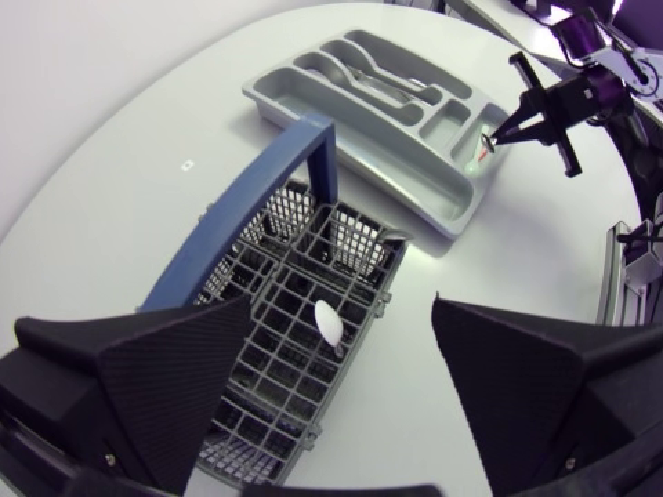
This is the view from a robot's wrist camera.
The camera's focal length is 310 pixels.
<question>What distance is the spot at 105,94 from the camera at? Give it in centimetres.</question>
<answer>42.9 cm.</answer>
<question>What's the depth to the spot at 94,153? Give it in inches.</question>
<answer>16.4 in.</answer>
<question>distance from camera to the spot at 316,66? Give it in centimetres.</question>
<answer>45.9 cm.</answer>
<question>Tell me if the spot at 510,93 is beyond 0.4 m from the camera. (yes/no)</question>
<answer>Yes.</answer>
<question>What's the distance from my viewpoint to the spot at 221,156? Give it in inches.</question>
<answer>16.2 in.</answer>
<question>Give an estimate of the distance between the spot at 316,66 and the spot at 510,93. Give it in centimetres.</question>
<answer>40.2 cm.</answer>
